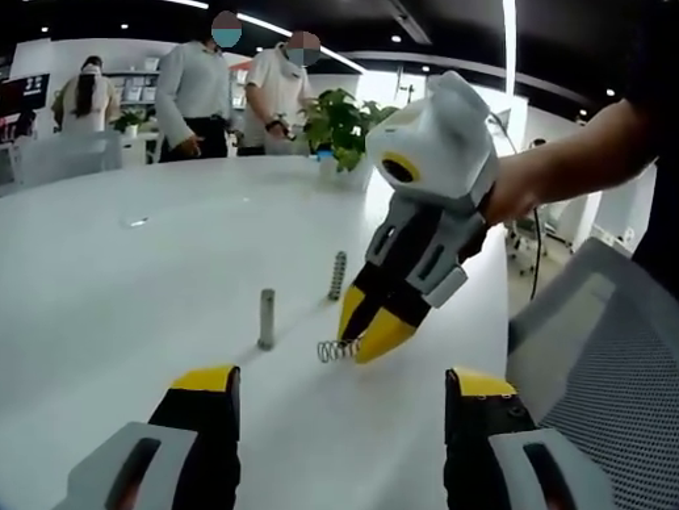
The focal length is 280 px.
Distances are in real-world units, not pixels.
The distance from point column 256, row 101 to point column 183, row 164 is 59.5 centimetres.
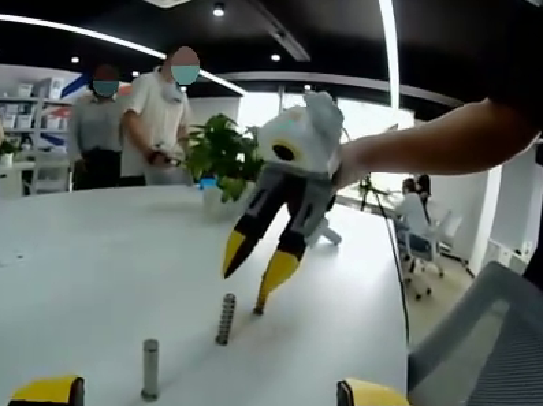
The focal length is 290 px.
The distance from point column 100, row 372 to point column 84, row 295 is 14.9 centimetres.
